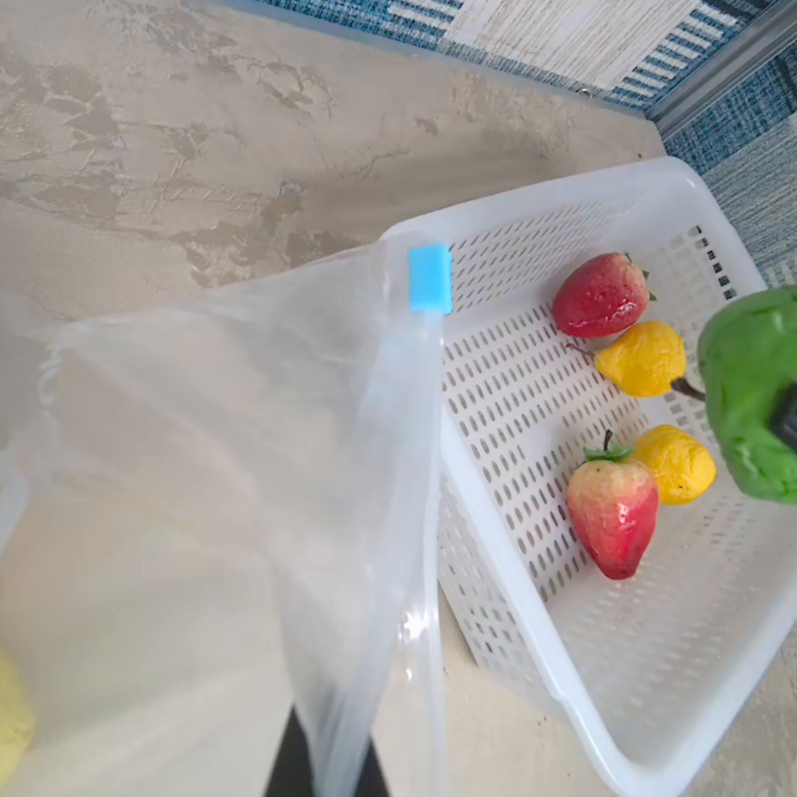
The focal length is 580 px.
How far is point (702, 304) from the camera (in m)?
0.46
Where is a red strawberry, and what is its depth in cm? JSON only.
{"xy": [611, 485], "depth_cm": 37.9}
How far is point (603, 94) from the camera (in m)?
0.67
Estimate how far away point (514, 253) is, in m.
0.36
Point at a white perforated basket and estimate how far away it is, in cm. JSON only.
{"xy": [645, 654], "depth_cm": 32.2}
